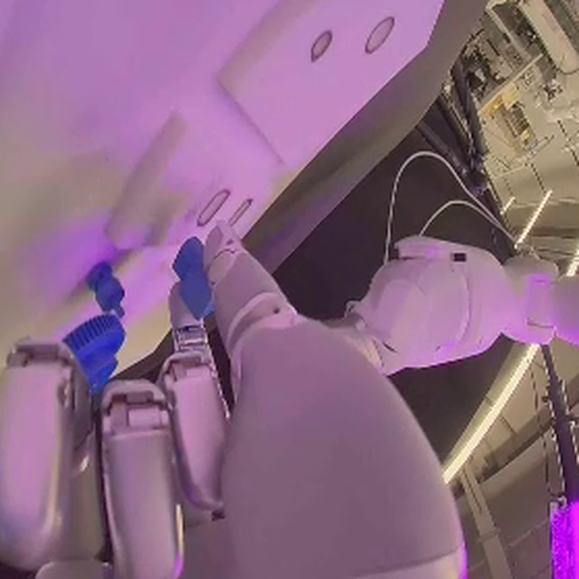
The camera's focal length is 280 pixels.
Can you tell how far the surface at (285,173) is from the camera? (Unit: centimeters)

approximately 21.8 centimeters

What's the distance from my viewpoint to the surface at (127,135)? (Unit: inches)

approximately 3.1 inches

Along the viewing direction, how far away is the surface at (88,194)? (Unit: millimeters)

approximately 79 millimeters

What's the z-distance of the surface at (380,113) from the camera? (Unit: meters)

approximately 0.288 meters

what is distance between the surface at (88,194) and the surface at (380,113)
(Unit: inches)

approximately 11.7 inches

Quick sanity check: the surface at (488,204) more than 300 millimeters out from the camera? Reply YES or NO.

YES

